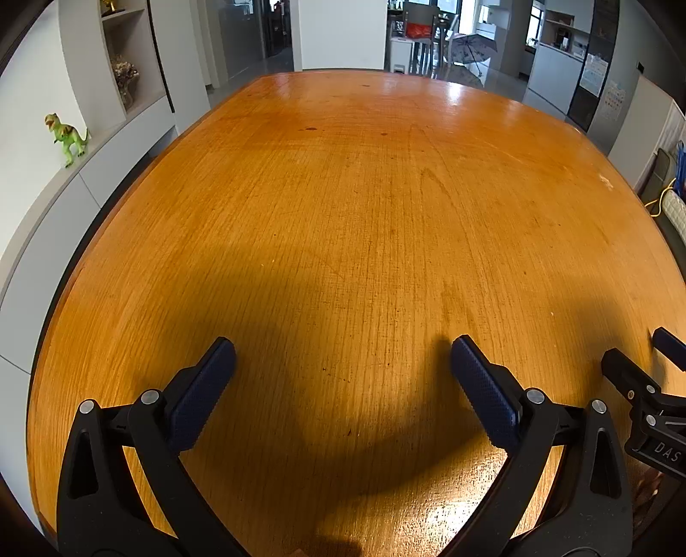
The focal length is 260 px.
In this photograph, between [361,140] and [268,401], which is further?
[361,140]

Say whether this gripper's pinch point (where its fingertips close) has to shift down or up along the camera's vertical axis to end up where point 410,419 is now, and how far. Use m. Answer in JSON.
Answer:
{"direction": "down", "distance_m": 0.028}

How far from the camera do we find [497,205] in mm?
178

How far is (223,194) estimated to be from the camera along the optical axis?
0.602 feet

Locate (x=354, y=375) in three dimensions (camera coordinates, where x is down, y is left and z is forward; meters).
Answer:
(0.045, -0.005, 0.111)

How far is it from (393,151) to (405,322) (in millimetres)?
161

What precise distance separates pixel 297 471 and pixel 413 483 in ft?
0.159

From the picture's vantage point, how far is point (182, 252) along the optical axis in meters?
0.152

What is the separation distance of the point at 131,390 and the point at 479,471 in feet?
0.585

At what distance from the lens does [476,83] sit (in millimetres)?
2190

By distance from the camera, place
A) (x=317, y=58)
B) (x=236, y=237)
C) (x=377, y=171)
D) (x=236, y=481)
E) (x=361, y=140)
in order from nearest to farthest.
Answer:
(x=236, y=481)
(x=236, y=237)
(x=377, y=171)
(x=361, y=140)
(x=317, y=58)

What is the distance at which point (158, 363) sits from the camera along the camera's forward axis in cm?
10.9

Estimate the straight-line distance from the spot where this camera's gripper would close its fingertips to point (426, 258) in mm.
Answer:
67

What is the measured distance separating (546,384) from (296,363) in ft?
0.434

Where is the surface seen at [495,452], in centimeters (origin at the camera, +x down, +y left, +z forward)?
(8.2, -7.0, 8.5)

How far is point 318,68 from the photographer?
186.0 centimetres

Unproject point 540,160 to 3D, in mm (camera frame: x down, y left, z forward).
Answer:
(-141, -246, 238)

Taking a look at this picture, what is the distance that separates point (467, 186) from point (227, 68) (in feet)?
9.784

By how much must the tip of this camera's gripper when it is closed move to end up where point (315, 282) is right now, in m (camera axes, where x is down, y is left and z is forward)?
(-0.030, 0.014, 0.008)

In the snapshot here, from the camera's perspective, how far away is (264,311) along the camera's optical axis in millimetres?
129

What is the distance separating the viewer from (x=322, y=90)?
0.333 m

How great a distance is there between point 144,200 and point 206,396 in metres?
0.209

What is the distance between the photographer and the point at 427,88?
1.174 feet

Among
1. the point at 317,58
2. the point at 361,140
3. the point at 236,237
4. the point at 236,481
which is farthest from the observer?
the point at 317,58

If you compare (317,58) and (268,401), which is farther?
(317,58)

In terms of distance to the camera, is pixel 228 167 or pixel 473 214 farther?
pixel 228 167

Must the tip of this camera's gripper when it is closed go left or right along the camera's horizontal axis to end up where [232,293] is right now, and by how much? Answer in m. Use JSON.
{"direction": "left", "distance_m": 0.060}
